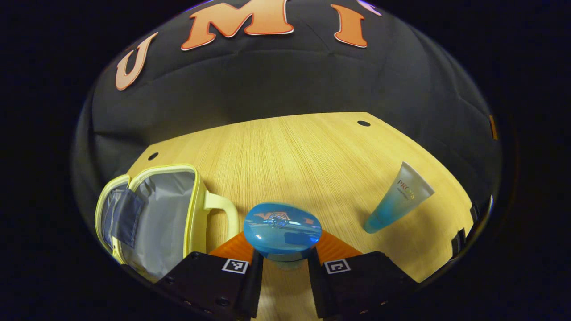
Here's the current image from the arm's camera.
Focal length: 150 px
what is distance of the wooden table at x=289, y=156 to the camera
Measure in millimetres. A rough figure will do.
Answer: 352 mm
Please tell me whether the blue skin care bottle at x=282, y=229 or the spot at pixel x=190, y=93 is farther from the camera.
Answer: the spot at pixel x=190, y=93
Checking: how far is the wooden table at x=289, y=156 from the blue skin care bottle at x=282, y=229 (millimetres)? A rough figure will do.
Answer: 273 mm
